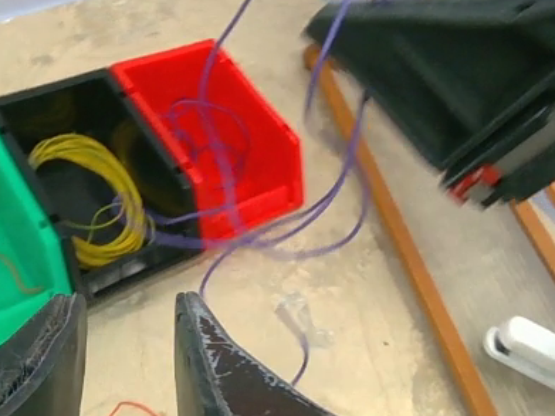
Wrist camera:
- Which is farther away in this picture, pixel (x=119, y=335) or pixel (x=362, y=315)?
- pixel (x=362, y=315)
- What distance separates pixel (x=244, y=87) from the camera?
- ~575 millimeters
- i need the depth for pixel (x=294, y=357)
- ~530 millimeters
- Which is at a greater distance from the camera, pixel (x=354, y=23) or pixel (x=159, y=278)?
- pixel (x=159, y=278)
